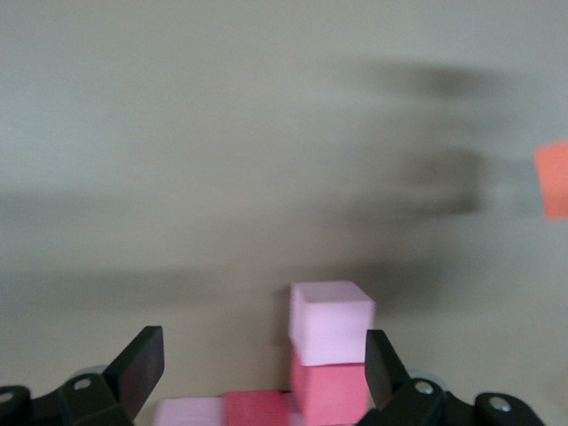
The orange block at pixel <551, 157> or the pink cube at pixel <259, 407>: which is farther from the fingertips of the gripper?
the orange block
Someone wants to drag the pale pink block at pixel <182, 412> to the orange block at pixel <551, 157>. Do they drag it right or left in the picture?
right
